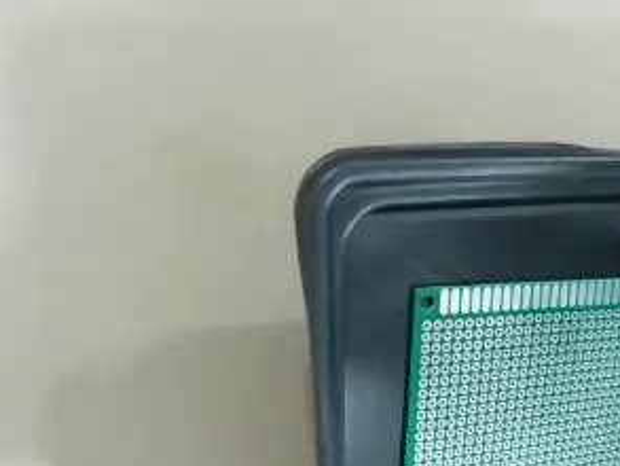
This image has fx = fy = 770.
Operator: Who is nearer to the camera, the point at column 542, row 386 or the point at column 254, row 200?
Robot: the point at column 542, row 386
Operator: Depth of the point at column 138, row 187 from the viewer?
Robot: 17 cm
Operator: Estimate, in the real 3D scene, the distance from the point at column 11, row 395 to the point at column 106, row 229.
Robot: 5 cm
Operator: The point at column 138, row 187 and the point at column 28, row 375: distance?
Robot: 5 cm
